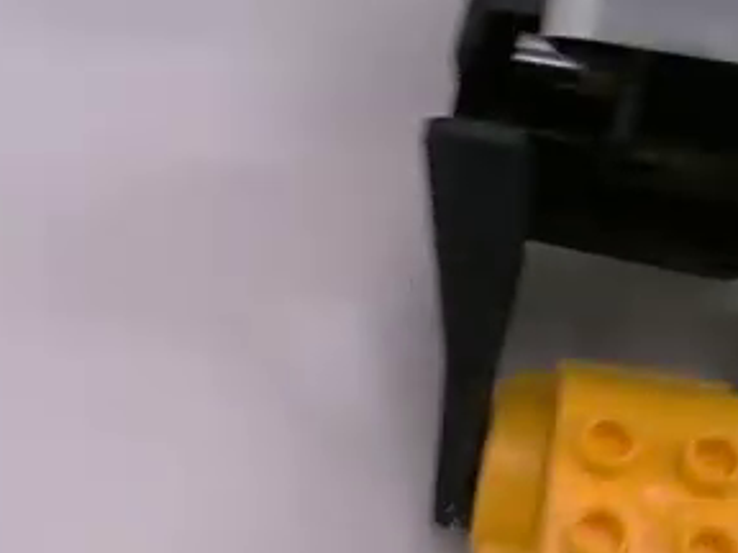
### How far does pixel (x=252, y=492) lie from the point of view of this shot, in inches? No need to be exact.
9 inches

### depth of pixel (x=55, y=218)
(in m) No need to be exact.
0.28 meters

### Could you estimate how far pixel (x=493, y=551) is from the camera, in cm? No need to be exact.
19 centimeters

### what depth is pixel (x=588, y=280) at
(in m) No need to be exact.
0.26 meters

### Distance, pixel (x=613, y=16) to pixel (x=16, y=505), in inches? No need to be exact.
7 inches

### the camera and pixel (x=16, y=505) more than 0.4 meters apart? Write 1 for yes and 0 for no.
0

